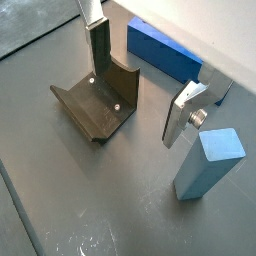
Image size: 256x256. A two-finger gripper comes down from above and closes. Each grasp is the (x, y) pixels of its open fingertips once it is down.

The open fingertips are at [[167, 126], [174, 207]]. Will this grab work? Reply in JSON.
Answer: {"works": false, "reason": "misses"}

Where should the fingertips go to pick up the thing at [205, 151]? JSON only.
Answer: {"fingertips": [[199, 125], [220, 206]]}

